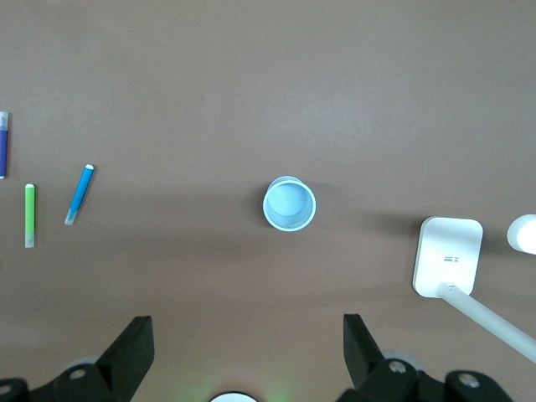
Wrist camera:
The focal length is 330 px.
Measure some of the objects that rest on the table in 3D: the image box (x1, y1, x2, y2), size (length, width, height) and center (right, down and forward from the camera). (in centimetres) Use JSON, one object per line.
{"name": "light blue cup", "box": [263, 176, 316, 232], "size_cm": [9.2, 9.2, 8.5], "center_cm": [3.9, 0.4, 61.1]}

